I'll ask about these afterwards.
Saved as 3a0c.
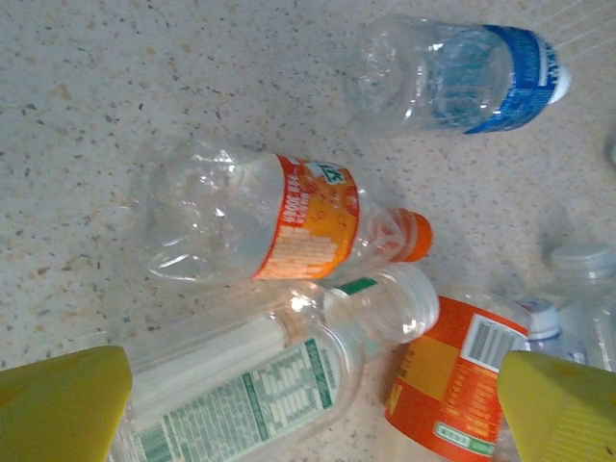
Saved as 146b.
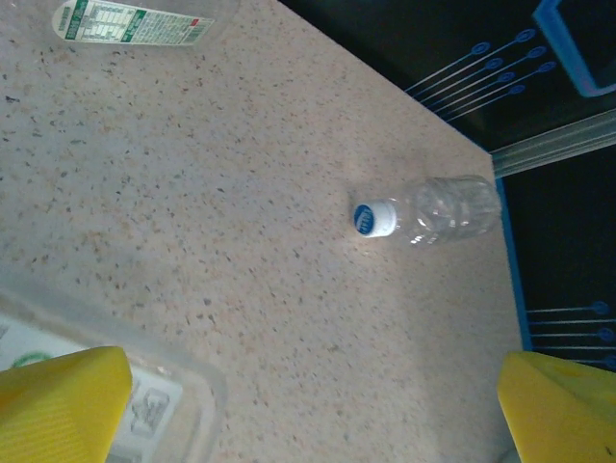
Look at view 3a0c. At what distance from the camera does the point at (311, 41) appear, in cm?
22.2cm.
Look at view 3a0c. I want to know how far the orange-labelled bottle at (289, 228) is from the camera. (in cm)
14.7cm.
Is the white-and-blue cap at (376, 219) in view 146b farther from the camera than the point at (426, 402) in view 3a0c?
Yes.
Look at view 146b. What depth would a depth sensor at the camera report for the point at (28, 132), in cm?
17.0cm.
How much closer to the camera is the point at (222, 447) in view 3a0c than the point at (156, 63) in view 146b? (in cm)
9.5cm.
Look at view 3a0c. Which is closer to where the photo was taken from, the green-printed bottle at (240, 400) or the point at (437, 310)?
The green-printed bottle at (240, 400).
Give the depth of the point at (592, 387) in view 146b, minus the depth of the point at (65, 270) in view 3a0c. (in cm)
-9.1cm.
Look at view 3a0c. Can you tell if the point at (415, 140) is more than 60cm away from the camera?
No.
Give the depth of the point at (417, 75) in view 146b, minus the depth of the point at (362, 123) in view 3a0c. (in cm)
20.3cm.
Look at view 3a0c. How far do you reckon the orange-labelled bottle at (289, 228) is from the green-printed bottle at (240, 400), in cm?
6.6cm.
